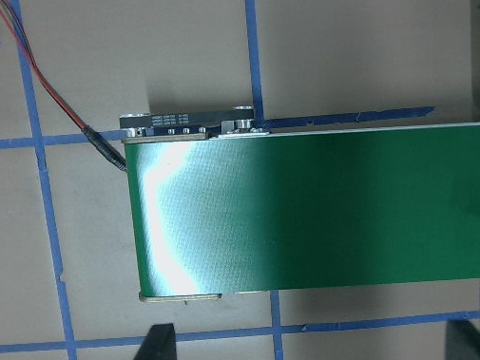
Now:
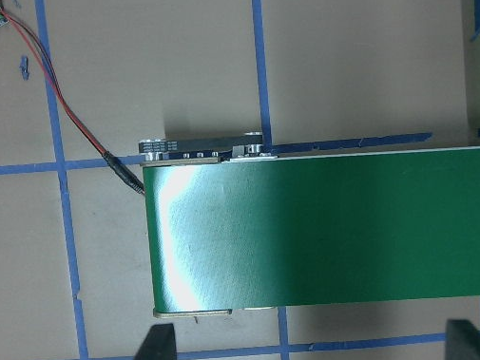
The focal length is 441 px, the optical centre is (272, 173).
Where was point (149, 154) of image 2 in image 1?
[131, 130]
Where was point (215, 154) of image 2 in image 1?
[202, 130]
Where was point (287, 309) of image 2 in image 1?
[279, 291]
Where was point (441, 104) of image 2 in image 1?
[444, 77]
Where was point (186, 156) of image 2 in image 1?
[171, 132]
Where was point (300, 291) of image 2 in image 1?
[293, 274]
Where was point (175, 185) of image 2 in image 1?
[160, 163]
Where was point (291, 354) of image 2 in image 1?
[283, 336]
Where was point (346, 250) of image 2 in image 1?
[342, 232]
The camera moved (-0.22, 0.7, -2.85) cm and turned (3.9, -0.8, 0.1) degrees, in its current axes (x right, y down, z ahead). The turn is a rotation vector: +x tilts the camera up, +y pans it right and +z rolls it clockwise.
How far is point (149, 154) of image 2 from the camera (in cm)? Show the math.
In image 1: (131, 130)
Lens distortion: small
Corrected for the turn = (131, 130) rotated by (-3.9, 0.8, -0.1) degrees = (138, 161)
Parallax in x = 138 - 149 = -11 px
Pixels from centre = 138 - 272 = -134 px
Depth = (focal length * move right - pixels from centre * move ahead) / parallax = (441 * (-0.22) - (-134) * (-2.85)) / (-11) = (-97.02 - 381.9) / (-11) = -478.92 / (-11) = 43.5 cm
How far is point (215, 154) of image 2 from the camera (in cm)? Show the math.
In image 1: (202, 130)
Lens distortion: small
Corrected for the turn = (202, 130) rotated by (-3.9, 0.8, -0.1) degrees = (209, 160)
Parallax in x = 209 - 215 = -6 px, too small to triangulate
Depth ≈ 44.1 cm
